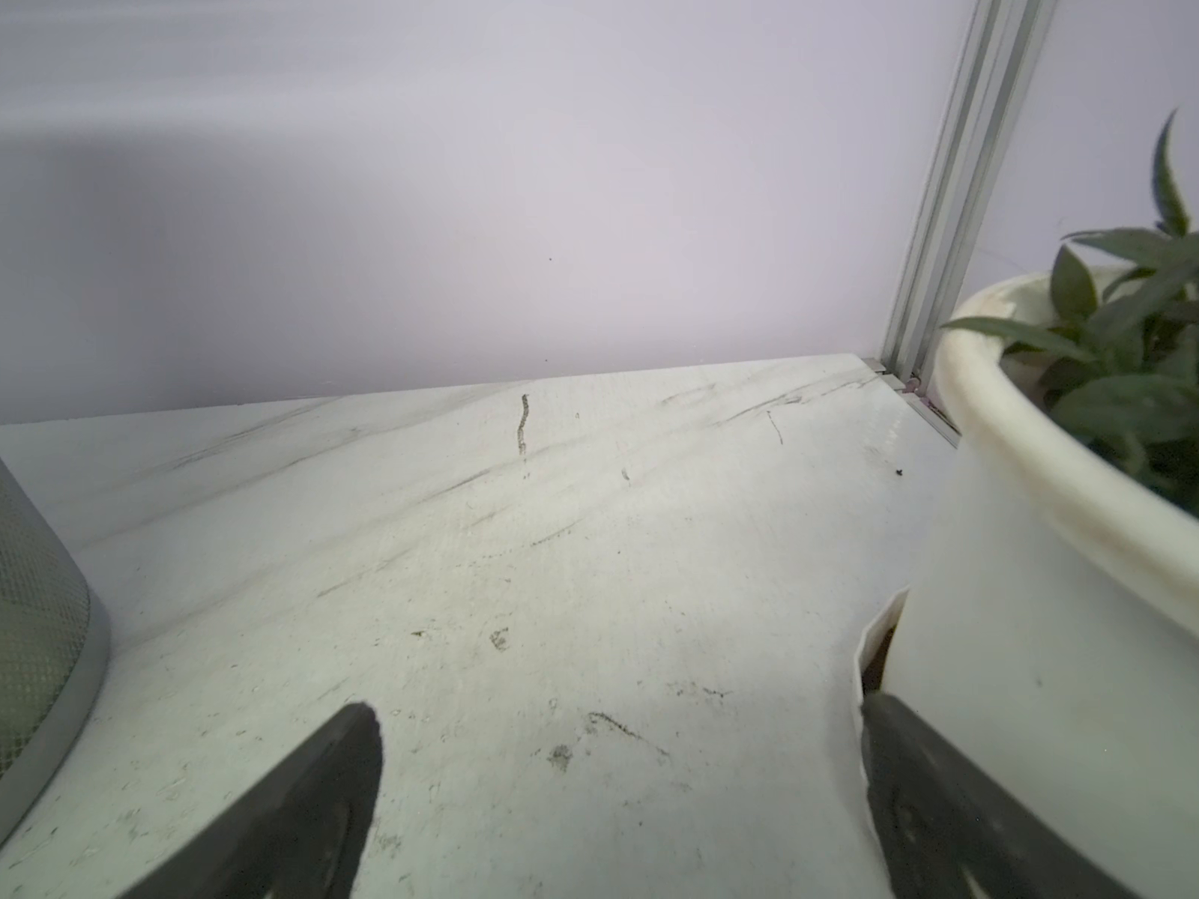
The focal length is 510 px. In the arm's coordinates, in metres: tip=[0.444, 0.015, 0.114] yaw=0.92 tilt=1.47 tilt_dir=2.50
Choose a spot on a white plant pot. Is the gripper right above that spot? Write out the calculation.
White plant pot: at (1113, 653)
Spot straight below the gripper: below the image
Error right in the image ≈ 0.086 m
Error up in the image ≈ 0.000 m
Image right, in the arm's axes = (cos(yaw), sin(yaw)) = (cos(0.92), sin(0.92)) = (0.606, 0.796)
Image up, in the arm's axes = (-sin(yaw), cos(yaw)) = (-0.796, 0.606)
Move = error right * image right + error up * image up = 0.086 * (0.606, 0.796) + 0.000 * (-0.796, 0.606) = (0.052, 0.068) m
Goal = tip + move = (0.444, 0.015) + (0.052, 0.068) = (0.496, 0.083) m
Length of the move = sqrt(0.052^2 + 0.068^2) = 0.086 m
Lined up (within 0.02 m)? 0.086 >= 0.02, so no
